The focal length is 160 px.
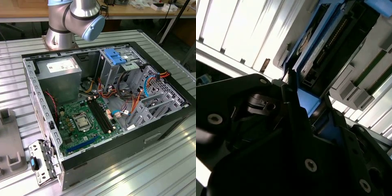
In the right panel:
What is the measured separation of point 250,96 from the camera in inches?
3.97

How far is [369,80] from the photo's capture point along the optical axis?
0.310 m

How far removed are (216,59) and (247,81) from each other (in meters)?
0.239

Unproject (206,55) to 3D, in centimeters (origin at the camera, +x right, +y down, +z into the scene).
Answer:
(-16.4, -7.9, 29.7)

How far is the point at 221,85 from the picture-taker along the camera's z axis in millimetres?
87

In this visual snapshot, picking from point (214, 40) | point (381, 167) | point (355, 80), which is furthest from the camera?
point (355, 80)

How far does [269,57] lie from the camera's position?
30.0 cm

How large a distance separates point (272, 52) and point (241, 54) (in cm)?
5.6

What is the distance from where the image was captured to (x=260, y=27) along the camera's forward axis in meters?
0.272

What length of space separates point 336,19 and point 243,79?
0.269 feet

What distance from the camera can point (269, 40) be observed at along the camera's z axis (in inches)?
11.17

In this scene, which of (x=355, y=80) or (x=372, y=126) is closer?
(x=355, y=80)

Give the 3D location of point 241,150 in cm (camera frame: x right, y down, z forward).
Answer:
(-2.1, 2.1, 6.5)

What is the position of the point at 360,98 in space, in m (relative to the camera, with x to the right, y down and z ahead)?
(0.131, 0.000, 0.319)

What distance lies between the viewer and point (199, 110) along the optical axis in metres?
0.067

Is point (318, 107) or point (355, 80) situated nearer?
point (318, 107)

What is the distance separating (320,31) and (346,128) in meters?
0.083

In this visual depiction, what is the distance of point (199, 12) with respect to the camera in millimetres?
260

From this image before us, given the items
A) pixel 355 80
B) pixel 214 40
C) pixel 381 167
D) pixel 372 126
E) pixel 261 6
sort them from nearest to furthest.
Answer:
pixel 381 167 < pixel 261 6 < pixel 214 40 < pixel 355 80 < pixel 372 126

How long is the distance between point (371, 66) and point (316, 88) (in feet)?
0.688

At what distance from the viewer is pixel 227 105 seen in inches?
3.05

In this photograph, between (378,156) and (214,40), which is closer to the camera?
(378,156)
